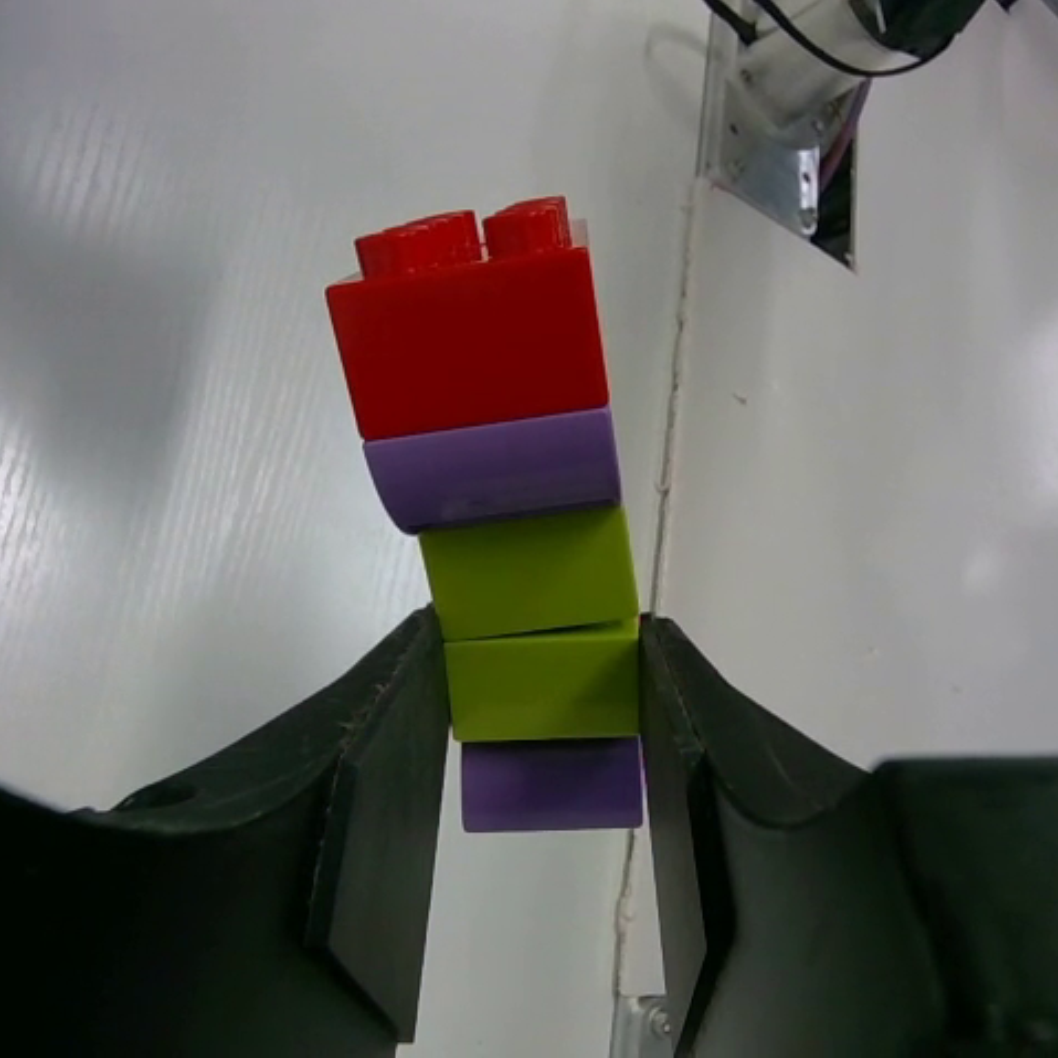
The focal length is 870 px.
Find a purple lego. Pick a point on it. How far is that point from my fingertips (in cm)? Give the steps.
Where the fingertips would meet: at (545, 636), depth: about 14.9 cm
Purple lego: at (548, 462), depth: about 11.1 cm
Ahead = object depth - fingertip depth = 11.1 - 14.9 = -3.8 cm
Right of the fingertips: about 0.2 cm
Down from the fingertips: about -2.7 cm
Total distance = sqrt(ahead^2 + right^2 + down^2) = sqrt((-3.8)^2 + 0.2^2 + (-2.7)^2) = 4.7 cm
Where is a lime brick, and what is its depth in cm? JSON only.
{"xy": [548, 683], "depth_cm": 13.7}
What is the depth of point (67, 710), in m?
0.268
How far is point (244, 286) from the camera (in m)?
0.323
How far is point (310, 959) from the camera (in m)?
0.072
